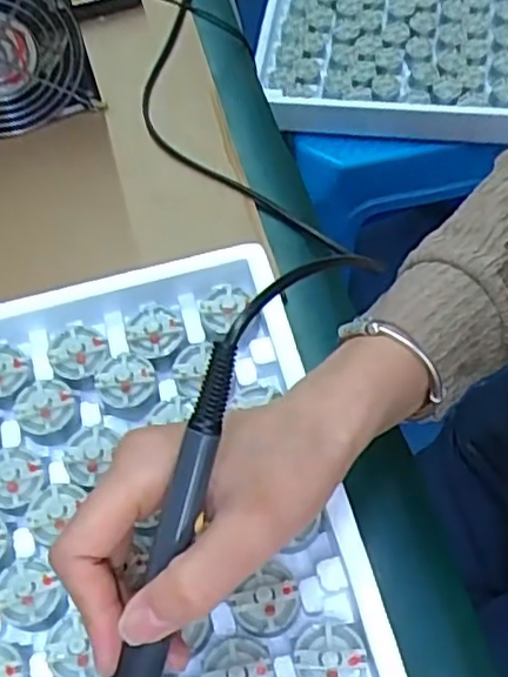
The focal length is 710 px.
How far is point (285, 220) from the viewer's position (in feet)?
1.534

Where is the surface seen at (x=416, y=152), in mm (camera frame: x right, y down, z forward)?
(186, -209, 849)

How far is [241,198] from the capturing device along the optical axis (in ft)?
1.546

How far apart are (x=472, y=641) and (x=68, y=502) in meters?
0.209

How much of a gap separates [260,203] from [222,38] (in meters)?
0.139

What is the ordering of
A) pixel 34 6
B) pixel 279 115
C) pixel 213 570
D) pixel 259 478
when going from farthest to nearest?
pixel 279 115, pixel 34 6, pixel 259 478, pixel 213 570

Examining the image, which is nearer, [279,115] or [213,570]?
[213,570]

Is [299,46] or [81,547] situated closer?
[81,547]

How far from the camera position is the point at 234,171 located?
48.5 cm

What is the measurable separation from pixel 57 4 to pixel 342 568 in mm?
375

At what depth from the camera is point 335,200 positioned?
0.867m

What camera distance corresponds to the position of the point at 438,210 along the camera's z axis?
35.98 inches

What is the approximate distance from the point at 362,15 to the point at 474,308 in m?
0.674

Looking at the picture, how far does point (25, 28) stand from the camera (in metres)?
0.462

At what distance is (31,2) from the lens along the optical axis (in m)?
0.451

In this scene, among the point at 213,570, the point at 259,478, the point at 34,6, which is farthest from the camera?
the point at 34,6

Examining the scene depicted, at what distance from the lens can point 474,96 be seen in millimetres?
828

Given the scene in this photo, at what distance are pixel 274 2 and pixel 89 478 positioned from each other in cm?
72.4

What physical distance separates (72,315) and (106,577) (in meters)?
0.183

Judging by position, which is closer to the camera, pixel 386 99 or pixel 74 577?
pixel 74 577

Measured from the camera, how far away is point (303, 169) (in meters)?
0.849

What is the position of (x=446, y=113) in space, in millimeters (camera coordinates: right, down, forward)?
(208, -240, 808)

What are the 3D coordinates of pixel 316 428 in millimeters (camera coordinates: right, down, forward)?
(25, 36, 280)
